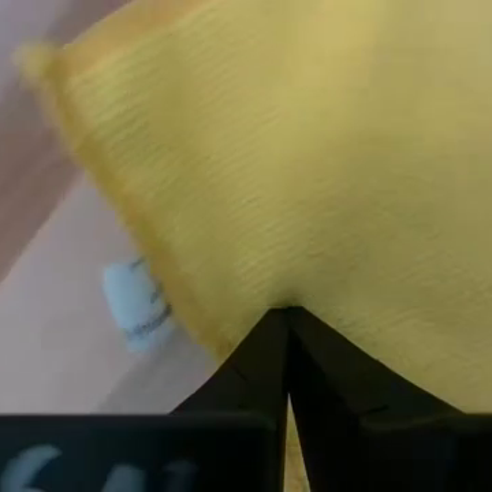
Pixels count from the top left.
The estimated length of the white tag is 2.3 cm.
